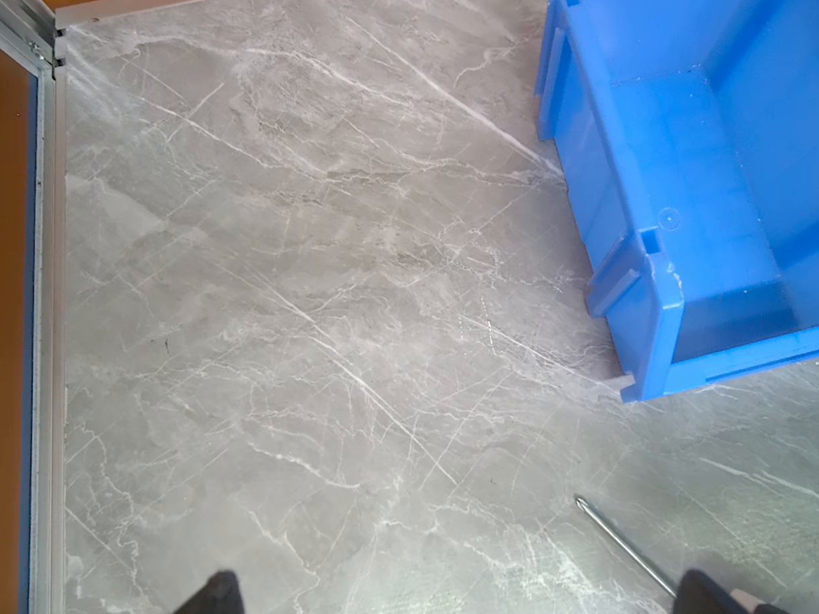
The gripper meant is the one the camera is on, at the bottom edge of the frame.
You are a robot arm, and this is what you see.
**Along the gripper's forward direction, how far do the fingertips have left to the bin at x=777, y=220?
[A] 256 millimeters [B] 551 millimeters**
A

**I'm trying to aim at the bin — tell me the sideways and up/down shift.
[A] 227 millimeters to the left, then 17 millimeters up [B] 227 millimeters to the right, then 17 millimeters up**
B

